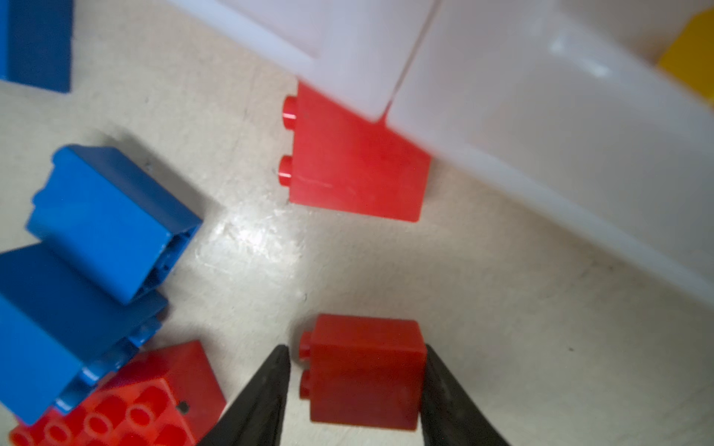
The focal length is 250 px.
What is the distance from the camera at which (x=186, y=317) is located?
104 millimetres

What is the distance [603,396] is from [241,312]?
0.15 metres

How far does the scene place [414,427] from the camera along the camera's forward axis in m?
0.09

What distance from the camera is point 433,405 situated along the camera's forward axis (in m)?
0.08

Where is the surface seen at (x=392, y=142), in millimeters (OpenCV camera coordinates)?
(11, -21, 72)

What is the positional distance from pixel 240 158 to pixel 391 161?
53 millimetres

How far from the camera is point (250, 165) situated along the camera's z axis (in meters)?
0.09

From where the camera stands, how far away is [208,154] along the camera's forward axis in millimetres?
89

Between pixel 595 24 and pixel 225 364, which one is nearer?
pixel 595 24

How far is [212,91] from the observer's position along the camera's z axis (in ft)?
0.28

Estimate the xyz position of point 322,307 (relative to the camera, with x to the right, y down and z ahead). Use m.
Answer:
(-0.012, 0.033, 0.100)

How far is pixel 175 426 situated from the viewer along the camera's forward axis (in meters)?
0.09

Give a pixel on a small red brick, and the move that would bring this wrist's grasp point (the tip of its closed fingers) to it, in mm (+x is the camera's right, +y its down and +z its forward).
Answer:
(363, 374), offset (4, -1, -8)

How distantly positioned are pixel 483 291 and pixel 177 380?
4.62 inches

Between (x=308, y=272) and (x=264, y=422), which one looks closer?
(x=264, y=422)

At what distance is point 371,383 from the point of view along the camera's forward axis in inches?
3.42

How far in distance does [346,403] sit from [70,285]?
0.10 meters
